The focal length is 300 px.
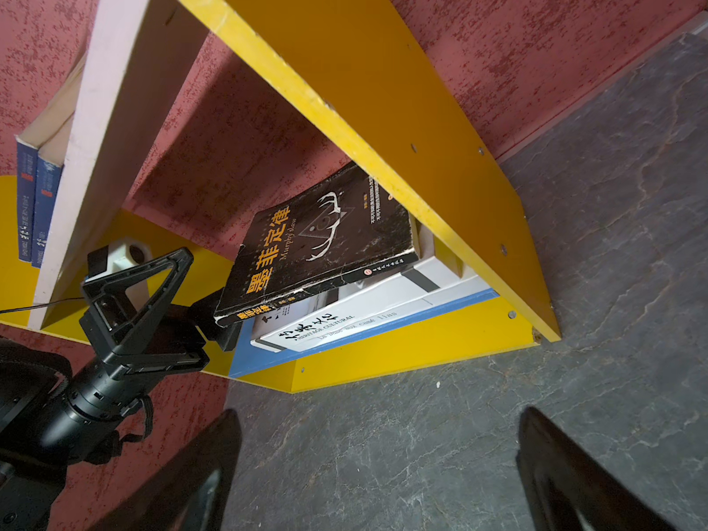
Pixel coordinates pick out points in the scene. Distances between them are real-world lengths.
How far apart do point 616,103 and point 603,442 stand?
0.390 meters

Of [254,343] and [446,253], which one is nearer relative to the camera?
[446,253]

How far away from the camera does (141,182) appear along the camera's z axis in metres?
0.521

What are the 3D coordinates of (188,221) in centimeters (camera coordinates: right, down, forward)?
(-31.3, -7.8, 59.1)

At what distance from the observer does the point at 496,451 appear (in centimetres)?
32.0

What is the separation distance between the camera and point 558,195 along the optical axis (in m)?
0.381

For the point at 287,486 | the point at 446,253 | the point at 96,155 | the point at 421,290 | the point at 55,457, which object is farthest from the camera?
the point at 287,486

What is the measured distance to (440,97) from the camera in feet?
0.904

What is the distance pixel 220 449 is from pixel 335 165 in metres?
0.467

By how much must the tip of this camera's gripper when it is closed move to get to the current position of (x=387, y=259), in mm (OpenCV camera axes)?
(18, -53, 119)

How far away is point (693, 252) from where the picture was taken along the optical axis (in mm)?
261

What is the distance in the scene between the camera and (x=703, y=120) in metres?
0.293

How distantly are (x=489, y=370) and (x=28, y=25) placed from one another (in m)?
0.656

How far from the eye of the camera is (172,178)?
20.35 inches

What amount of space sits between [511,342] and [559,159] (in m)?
0.254

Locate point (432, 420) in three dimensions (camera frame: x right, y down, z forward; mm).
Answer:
(104, 190, 388)

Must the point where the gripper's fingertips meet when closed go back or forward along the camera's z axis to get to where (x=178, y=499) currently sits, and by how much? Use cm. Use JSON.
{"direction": "back", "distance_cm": 2.2}

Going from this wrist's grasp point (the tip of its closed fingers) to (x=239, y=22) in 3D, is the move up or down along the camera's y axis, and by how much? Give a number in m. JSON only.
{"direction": "up", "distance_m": 0.129}

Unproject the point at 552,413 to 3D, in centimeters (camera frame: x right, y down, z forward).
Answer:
(20.5, 14.3, 29.5)

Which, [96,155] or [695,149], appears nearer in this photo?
[96,155]

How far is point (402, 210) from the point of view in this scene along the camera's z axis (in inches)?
8.89

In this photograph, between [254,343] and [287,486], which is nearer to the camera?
[254,343]

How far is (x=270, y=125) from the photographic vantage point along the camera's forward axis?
1.490 feet

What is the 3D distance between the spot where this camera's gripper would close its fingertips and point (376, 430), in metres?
0.395

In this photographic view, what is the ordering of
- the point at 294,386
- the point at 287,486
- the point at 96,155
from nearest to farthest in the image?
the point at 96,155, the point at 287,486, the point at 294,386

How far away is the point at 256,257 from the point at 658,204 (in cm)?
43.8

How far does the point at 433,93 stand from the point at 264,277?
0.228 metres
